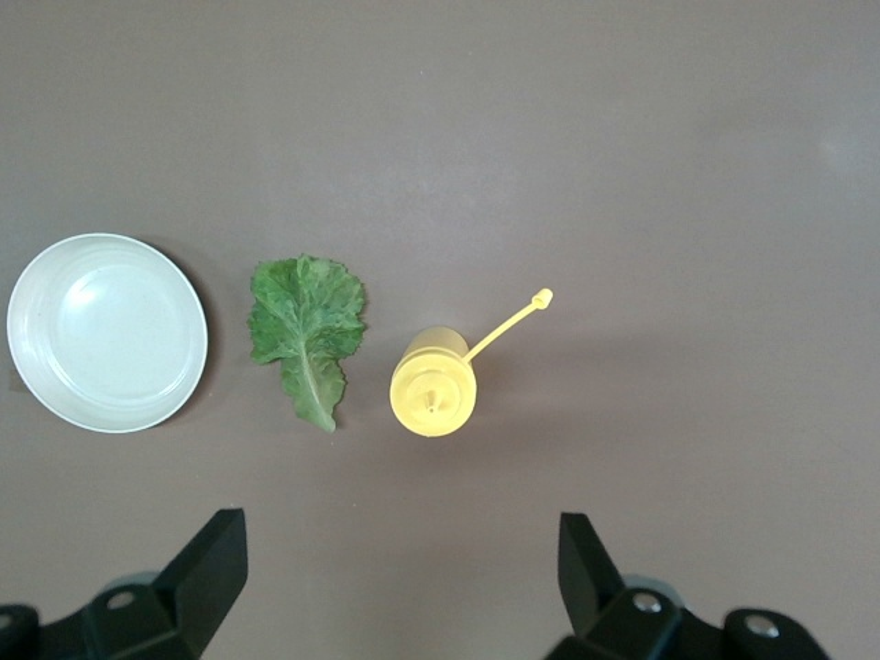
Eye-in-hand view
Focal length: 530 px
estimated width of the leaf: 107 millimetres.
the plate span across: 198 millimetres.
3D dist the leaf located at (x=307, y=326) to the plate located at (x=105, y=319): 210 millimetres.
the leaf actual length: 158 millimetres.
